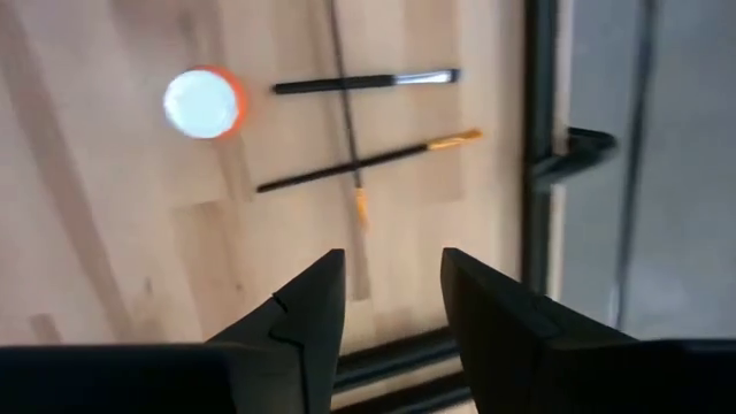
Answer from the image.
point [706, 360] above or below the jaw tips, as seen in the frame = below
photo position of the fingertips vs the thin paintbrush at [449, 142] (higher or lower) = lower
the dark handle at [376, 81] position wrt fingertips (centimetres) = left by 0.3 / up by 4.4 / forward by 17.8
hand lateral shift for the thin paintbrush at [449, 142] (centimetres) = right by 5.3
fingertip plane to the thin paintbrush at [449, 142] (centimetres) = 19.0
